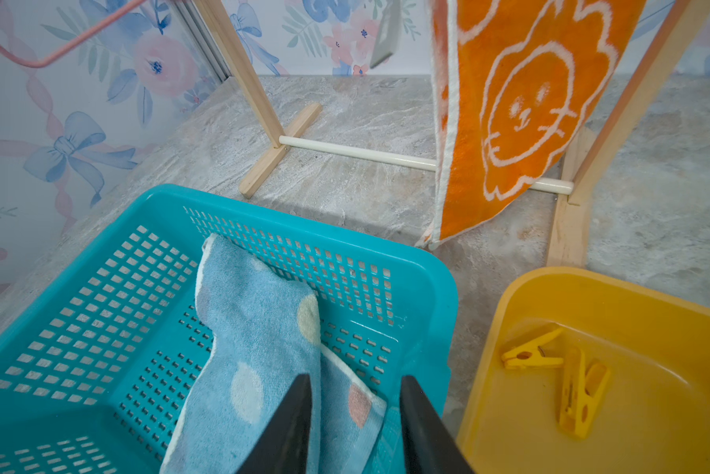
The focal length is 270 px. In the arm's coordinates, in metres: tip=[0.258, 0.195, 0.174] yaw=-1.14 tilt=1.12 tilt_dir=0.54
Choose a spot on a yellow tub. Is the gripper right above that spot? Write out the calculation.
Yellow tub: pixel (655, 320)
Spot straight below the gripper: (405, 424)
Error right in the image ≈ 0.184 m
Error up in the image ≈ 0.054 m
Image right, in the arm's axes = (cos(yaw), sin(yaw)) = (cos(-1.14), sin(-1.14)) = (0.418, -0.909)
Image up, in the arm's axes = (-sin(yaw), cos(yaw)) = (0.909, 0.418)
Move = error right * image right + error up * image up = 0.184 * (0.418, -0.909) + 0.054 * (0.909, 0.418) = (0.126, -0.145) m
Goal = tip + move = (0.258, 0.195) + (0.126, -0.145) = (0.384, 0.050) m
Distance to move = sqrt(0.126^2 + (-0.145)^2) = 0.192 m
Lined up (within 0.02 m)? 0.192 >= 0.02, so no
